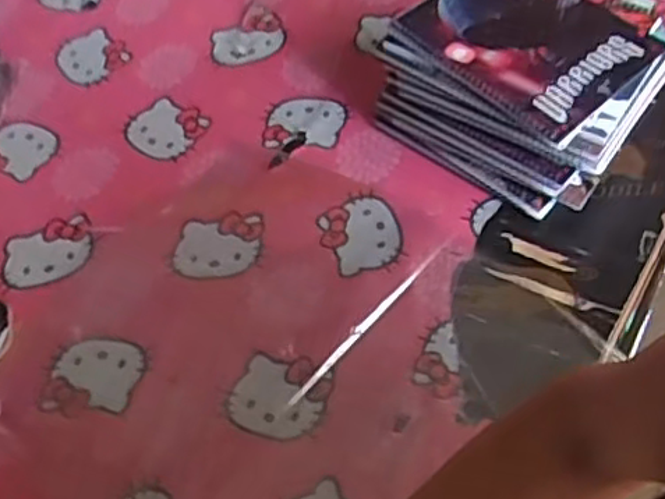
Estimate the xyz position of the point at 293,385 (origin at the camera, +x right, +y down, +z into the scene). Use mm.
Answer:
(-32, 113, 688)

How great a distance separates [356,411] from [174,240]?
255 mm

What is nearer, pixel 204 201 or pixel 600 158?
pixel 600 158

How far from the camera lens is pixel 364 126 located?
85.7cm

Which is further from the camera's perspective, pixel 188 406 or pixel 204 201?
pixel 204 201

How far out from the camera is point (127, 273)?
78.1 cm

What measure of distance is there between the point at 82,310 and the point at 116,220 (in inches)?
3.90

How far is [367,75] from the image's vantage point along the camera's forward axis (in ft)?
2.948

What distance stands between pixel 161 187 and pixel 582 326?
42.8 centimetres

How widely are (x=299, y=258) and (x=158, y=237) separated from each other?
13.7 centimetres

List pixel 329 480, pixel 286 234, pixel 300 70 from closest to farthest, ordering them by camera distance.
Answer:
pixel 329 480 < pixel 286 234 < pixel 300 70

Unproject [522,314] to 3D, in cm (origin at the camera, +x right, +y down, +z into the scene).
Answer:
(16.4, 5.6, 70.0)

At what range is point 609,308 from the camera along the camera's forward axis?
0.691 metres

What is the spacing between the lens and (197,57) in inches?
37.27

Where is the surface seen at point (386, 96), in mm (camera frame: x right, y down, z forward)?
(54, -148, 806)

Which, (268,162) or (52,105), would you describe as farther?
(52,105)

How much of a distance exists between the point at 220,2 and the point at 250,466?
588 millimetres

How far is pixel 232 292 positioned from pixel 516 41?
1.114ft

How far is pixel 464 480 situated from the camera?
457mm

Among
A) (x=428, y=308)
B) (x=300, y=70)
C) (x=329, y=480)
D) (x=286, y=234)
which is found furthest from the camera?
(x=300, y=70)

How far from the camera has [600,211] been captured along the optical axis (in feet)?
2.468

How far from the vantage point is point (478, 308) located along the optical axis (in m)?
0.707

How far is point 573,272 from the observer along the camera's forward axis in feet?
2.362
